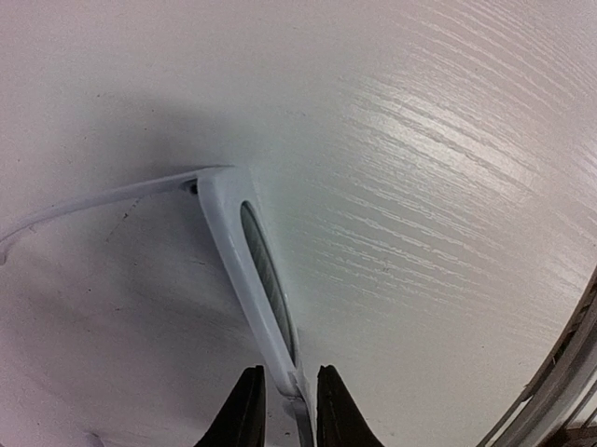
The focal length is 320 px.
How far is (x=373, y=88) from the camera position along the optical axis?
0.312 ft

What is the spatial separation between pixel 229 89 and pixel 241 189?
0.033 meters

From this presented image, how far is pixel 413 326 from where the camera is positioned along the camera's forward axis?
0.113 metres

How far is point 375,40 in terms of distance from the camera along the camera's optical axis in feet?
0.299

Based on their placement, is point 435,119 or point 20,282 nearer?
point 435,119

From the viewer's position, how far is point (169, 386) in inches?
5.01

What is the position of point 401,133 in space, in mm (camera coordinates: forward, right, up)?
(98, 37, 28)

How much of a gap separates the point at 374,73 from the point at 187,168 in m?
0.070

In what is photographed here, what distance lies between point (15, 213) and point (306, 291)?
140 millimetres

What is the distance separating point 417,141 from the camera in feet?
0.322

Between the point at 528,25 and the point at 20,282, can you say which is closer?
the point at 528,25

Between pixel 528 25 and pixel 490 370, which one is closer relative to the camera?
pixel 528 25

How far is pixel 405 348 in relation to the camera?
0.380 ft

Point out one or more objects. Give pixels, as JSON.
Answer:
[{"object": "metal rail", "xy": [560, 392]}]

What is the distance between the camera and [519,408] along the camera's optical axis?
0.405ft

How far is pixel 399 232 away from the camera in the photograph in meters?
0.105

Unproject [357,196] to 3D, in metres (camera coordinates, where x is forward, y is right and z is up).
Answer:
(0.103, 0.022, 0.007)

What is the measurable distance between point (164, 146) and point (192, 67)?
1.14 inches
